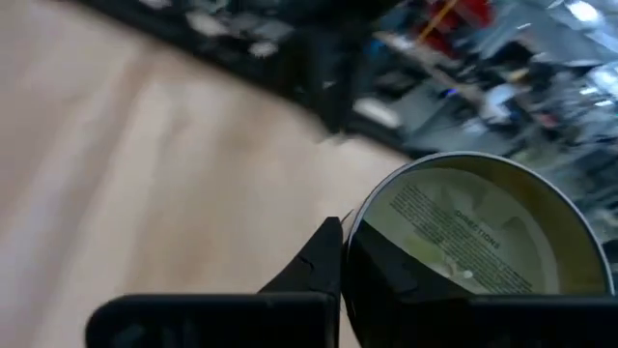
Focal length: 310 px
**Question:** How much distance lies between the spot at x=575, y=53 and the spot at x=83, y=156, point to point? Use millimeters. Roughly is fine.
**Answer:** 3270 mm

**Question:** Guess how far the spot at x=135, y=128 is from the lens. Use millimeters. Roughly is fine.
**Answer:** 321 mm

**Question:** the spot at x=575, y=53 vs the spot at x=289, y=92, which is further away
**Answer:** The spot at x=575, y=53

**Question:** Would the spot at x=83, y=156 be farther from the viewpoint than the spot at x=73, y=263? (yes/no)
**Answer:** Yes

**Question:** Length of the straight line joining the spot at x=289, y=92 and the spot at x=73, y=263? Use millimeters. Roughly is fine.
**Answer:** 416 mm

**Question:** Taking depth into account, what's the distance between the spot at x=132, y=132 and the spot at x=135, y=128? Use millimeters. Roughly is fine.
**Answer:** 8 mm

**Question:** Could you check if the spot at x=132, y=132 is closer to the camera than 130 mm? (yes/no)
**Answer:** No

